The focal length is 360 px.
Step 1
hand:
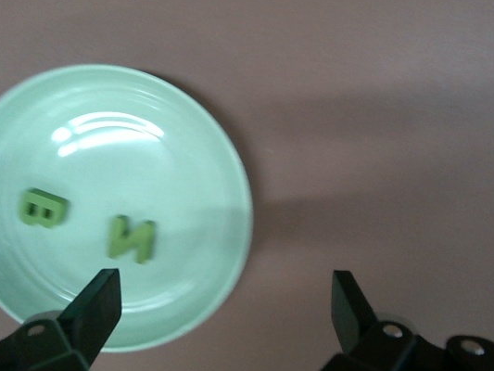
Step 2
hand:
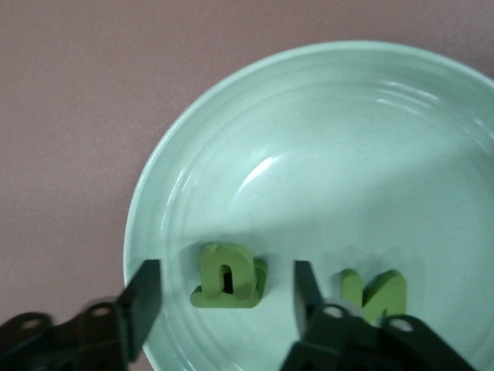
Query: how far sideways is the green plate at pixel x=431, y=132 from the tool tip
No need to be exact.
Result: Right 9 centimetres
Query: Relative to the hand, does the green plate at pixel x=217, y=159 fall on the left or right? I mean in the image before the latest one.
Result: Left
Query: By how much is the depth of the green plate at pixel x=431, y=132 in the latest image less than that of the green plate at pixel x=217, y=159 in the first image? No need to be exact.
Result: 9 centimetres
